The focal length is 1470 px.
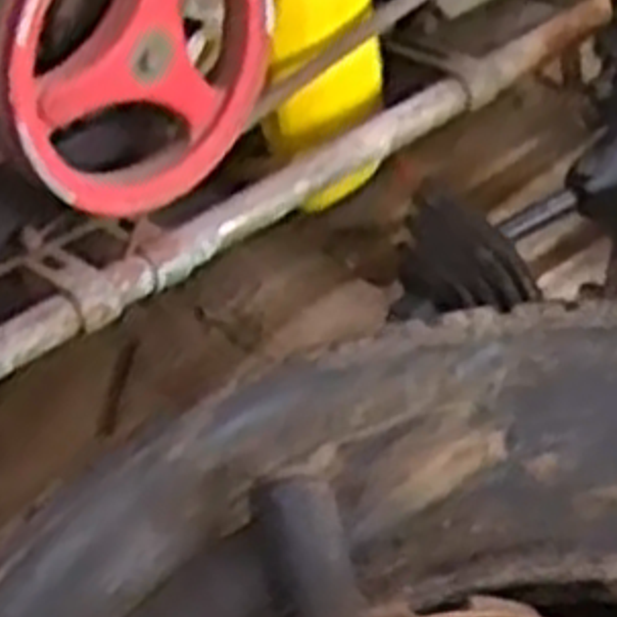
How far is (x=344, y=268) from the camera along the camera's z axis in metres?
1.049

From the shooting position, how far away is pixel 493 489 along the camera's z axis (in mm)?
693

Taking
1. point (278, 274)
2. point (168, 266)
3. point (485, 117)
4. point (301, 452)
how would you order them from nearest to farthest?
1. point (301, 452)
2. point (168, 266)
3. point (278, 274)
4. point (485, 117)

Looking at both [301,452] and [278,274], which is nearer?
[301,452]

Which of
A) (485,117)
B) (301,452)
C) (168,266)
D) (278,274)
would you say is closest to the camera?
(301,452)

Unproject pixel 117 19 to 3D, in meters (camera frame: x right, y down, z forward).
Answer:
(-0.108, -0.162, 0.849)

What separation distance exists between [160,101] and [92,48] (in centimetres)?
4.9

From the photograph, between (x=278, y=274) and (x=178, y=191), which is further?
(x=278, y=274)

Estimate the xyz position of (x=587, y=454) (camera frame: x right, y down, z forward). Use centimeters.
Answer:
(13.2, 6.9, 69.1)

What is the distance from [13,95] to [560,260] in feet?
1.394

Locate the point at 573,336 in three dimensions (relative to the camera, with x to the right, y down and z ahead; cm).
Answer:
(13.0, 1.4, 72.6)

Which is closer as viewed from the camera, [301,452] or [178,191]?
[301,452]

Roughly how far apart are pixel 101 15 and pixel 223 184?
0.166 metres

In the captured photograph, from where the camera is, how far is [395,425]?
712mm

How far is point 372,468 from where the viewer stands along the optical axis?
2.316ft

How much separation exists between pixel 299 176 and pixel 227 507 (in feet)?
1.044

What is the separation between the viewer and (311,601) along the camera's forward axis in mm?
631

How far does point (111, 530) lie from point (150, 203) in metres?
0.277

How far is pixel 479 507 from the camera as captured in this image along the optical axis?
692 millimetres

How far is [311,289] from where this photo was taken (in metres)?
1.029

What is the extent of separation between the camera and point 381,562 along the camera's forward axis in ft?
2.279

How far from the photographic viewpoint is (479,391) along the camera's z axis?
0.712 metres

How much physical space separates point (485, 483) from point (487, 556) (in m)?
0.035
